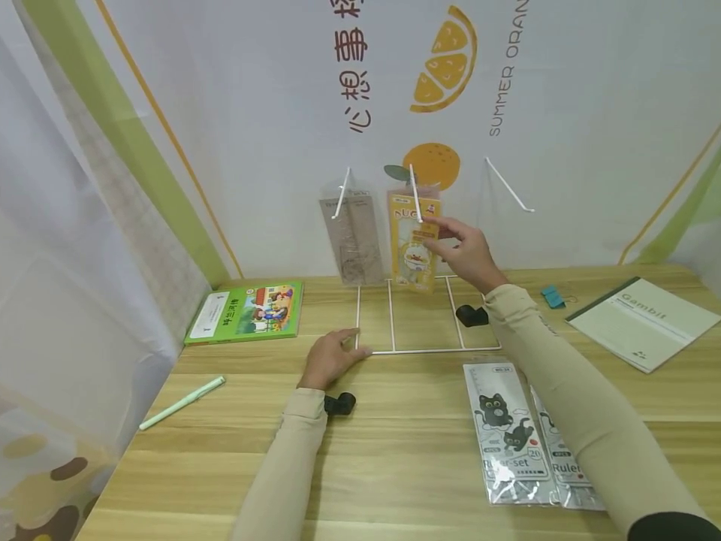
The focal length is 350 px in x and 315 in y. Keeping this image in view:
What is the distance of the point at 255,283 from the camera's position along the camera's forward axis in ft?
2.62

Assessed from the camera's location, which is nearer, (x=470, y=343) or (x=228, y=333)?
(x=470, y=343)

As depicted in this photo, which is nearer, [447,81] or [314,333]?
[447,81]

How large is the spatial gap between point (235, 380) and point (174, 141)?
0.44m

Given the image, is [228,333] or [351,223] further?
[228,333]

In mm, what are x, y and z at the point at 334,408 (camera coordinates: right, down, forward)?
(-37, 225, 515)

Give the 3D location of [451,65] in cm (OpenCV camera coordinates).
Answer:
(12.2, -30.5, 46.9)

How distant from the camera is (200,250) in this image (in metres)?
0.70

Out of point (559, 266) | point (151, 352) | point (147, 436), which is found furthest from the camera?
point (559, 266)

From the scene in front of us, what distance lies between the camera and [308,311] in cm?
72.8

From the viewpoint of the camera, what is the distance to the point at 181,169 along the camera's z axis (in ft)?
1.82

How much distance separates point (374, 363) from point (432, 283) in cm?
18.4

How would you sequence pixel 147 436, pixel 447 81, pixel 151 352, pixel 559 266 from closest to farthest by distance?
1. pixel 447 81
2. pixel 147 436
3. pixel 151 352
4. pixel 559 266

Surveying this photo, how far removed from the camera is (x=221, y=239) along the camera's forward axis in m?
0.72

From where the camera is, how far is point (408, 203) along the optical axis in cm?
54.9

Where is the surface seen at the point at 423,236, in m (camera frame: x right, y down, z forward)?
(0.103, -0.061, 0.569)

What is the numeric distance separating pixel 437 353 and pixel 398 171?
360mm

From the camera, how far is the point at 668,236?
65.1cm

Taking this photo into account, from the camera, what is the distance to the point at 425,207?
53.3cm

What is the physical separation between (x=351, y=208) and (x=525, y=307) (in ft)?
0.98

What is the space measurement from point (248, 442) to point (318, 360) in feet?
0.54

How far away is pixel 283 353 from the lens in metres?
0.64

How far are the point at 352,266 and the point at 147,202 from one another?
0.36 m
